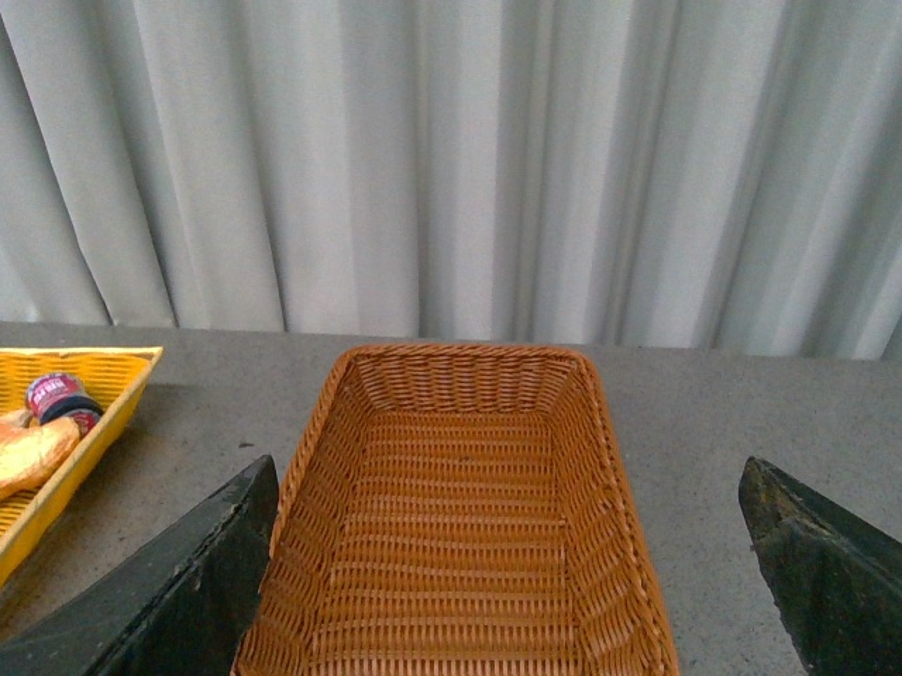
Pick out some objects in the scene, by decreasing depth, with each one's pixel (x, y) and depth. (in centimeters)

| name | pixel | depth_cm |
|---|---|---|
| yellow bin | [116, 378] | 55.3 |
| brown wooden tray | [444, 509] | 44.5 |

